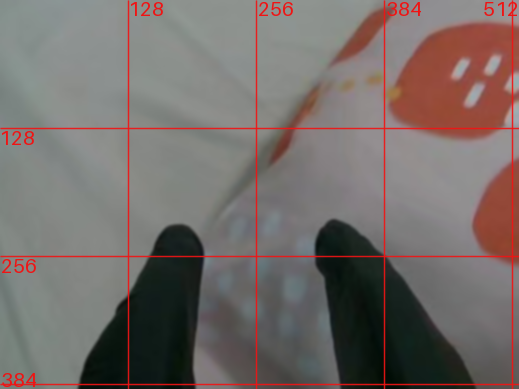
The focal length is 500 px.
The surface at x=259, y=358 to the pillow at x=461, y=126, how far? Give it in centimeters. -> 15.8 cm.
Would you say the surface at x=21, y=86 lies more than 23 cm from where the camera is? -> Yep.
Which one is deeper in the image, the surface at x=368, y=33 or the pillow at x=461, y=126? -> The surface at x=368, y=33.
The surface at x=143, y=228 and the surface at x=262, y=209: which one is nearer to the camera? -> The surface at x=262, y=209.
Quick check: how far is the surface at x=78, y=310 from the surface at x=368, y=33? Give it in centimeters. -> 27.9 cm.
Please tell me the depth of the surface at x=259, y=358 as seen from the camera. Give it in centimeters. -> 27.4 cm.
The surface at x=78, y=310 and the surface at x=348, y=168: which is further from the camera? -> The surface at x=78, y=310.
